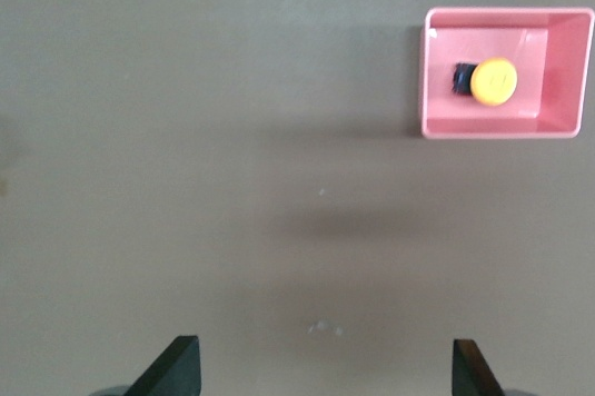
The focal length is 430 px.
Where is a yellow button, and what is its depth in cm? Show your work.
Pixel: (493, 85)
Edges: (493, 58), (493, 105)
Size in pixels = 105 − 58 = 47 px
Actual size ≈ 3.8 cm
Depth = focal length × actual size / size in pixels = 430 × 3.8 / 47 = 34.8 cm
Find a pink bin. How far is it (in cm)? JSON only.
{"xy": [545, 41], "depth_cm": 42.9}
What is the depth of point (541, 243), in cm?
49.3
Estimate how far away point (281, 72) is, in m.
0.43
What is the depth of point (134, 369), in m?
0.53
